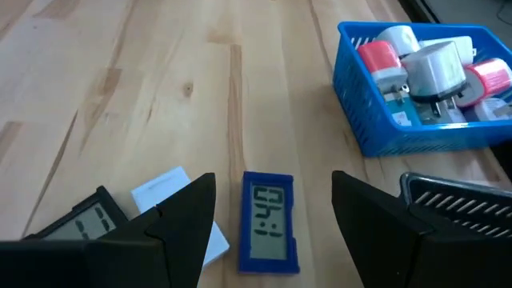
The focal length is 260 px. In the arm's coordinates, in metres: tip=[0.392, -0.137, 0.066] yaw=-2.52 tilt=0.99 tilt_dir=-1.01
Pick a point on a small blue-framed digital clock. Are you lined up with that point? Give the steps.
Small blue-framed digital clock: at (268, 222)
Where the gripper would land if it went straight down: (262, 232)
Offset right in the picture ≈ 0.004 m
Offset up in the picture ≈ 0.007 m
Picture right, in the arm's axes = (cos(yaw), sin(yaw)) = (cos(-2.52), sin(-2.52)) = (-0.813, -0.582)
Picture up, in the arm's axes = (-sin(yaw), cos(yaw)) = (0.582, -0.813)
Move = offset right × picture right + offset up × picture up = 0.004 × (-0.813, -0.582) + 0.007 × (0.582, -0.813) = (0.001, -0.008) m
Target = tip + move = (0.392, -0.137) + (0.001, -0.008) = (0.393, -0.145) m
Length of the move = √(0.001² + (-0.008)²) = 0.008 m
Lined up (within 0.02 m)? 0.008 < 0.02, so yes
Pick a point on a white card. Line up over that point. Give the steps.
White card: at (161, 189)
Where the gripper would land if it went straight down: (262, 232)
Offset right in the picture ≈ -0.064 m
Offset up in the picture ≈ 0.022 m
Picture right, in the arm's axes = (cos(yaw), sin(yaw)) = (cos(-2.52), sin(-2.52)) = (-0.813, -0.582)
Picture up, in the arm's axes = (-sin(yaw), cos(yaw)) = (0.582, -0.813)
Move = offset right × picture right + offset up × picture up = -0.064 × (-0.813, -0.582) + 0.022 × (0.582, -0.813) = (0.065, 0.019) m
Target = tip + move = (0.392, -0.137) + (0.065, 0.019) = (0.457, -0.118) m
Length of the move = √(0.065² + 0.019²) = 0.068 m
Lined up before moving (within 0.02 m)? 0.068 ≥ 0.02, so no
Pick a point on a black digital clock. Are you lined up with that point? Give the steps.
Black digital clock: at (84, 220)
Where the gripper would land if it went straight down: (262, 232)
Offset right in the picture ≈ -0.104 m
Offset up in the picture ≈ 0.002 m
Picture right, in the arm's axes = (cos(yaw), sin(yaw)) = (cos(-2.52), sin(-2.52)) = (-0.813, -0.582)
Picture up, in the arm's axes = (-sin(yaw), cos(yaw)) = (0.582, -0.813)
Move = offset right × picture right + offset up × picture up = -0.104 × (-0.813, -0.582) + 0.002 × (0.582, -0.813) = (0.086, 0.059) m
Target = tip + move = (0.392, -0.137) + (0.086, 0.059) = (0.478, -0.078) m
Length of the move = √(0.086² + 0.059²) = 0.104 m
Lined up (within 0.02 m)? 0.104 ≥ 0.02, so no
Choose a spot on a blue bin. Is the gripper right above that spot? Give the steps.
Blue bin: at (416, 88)
Where the gripper would land if it went straight down: (262, 232)
Offset right in the picture ≈ 0.107 m
Offset up in the picture ≈ 0.092 m
Picture right, in the arm's axes = (cos(yaw), sin(yaw)) = (cos(-2.52), sin(-2.52)) = (-0.813, -0.582)
Picture up, in the arm's axes = (-sin(yaw), cos(yaw)) = (0.582, -0.813)
Move = offset right × picture right + offset up × picture up = 0.107 × (-0.813, -0.582) + 0.092 × (0.582, -0.813) = (-0.033, -0.137) m
Target = tip + move = (0.392, -0.137) + (-0.033, -0.137) = (0.359, -0.274) m
Length of the move = √((-0.033)² + (-0.137)²) = 0.141 m
Lined up (within 0.02 m)? 0.141 ≥ 0.02, so no
